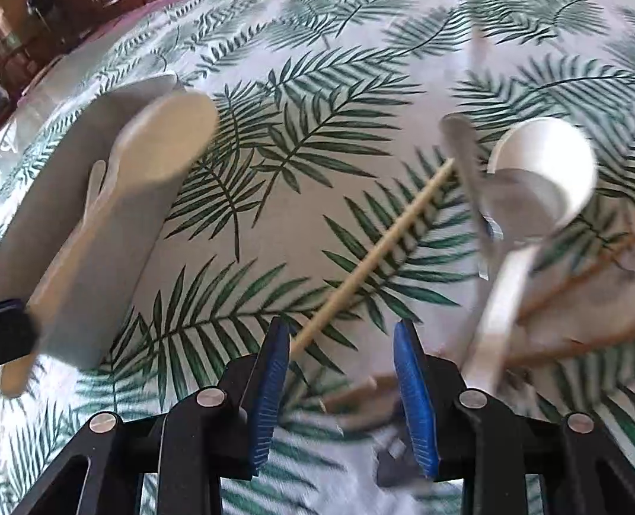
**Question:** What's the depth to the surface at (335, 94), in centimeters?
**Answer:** 23.9 cm.

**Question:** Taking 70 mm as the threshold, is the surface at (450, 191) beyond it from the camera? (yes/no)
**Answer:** Yes.

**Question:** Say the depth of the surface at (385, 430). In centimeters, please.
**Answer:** Looks like 13.3 cm.

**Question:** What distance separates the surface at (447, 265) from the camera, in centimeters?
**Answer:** Looks like 16.0 cm.

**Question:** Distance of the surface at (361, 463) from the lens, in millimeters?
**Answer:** The camera is 129 mm from the surface at (361, 463).

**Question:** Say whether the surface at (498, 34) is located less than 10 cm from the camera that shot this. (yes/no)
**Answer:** No.

